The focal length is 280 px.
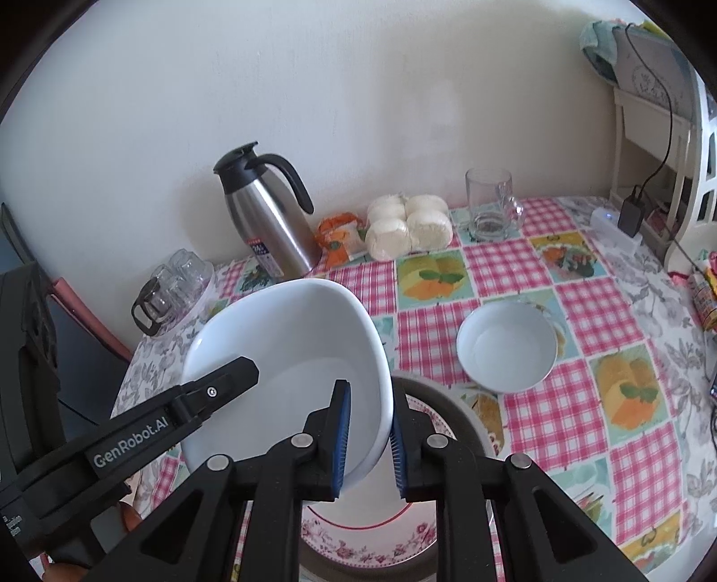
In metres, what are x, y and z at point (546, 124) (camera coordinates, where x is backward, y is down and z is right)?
(-0.380, -0.406, 0.387)

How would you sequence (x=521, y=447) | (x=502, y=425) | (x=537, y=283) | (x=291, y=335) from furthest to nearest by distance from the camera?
(x=537, y=283), (x=502, y=425), (x=521, y=447), (x=291, y=335)

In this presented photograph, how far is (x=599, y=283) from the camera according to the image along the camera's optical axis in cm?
31.4

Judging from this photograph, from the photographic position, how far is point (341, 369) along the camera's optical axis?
162 millimetres

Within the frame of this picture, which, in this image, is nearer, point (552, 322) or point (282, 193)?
point (552, 322)

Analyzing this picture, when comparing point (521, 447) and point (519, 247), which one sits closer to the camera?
point (521, 447)

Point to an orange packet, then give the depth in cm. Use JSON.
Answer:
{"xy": [339, 240], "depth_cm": 49.9}

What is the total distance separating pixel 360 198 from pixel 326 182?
85 millimetres

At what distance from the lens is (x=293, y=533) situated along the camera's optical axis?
45 millimetres

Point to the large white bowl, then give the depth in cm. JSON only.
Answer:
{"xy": [287, 372], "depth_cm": 17.2}

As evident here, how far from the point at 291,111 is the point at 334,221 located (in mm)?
259

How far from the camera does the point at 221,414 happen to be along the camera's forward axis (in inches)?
5.47

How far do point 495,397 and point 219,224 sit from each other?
0.72m

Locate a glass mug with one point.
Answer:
[491,204]

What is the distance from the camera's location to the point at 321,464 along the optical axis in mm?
72

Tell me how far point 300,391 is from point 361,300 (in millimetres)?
290

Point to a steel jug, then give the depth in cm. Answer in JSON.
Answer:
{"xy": [265, 220], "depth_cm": 44.3}

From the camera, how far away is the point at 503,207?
38.4 centimetres

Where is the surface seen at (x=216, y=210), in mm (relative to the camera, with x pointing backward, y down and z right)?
(-599, -272, -376)

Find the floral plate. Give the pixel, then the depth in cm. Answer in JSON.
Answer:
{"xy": [368, 533], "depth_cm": 20.4}

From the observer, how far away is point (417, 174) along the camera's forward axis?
0.52 m

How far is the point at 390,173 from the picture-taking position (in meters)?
0.53

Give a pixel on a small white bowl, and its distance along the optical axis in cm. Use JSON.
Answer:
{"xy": [509, 345], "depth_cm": 29.1}
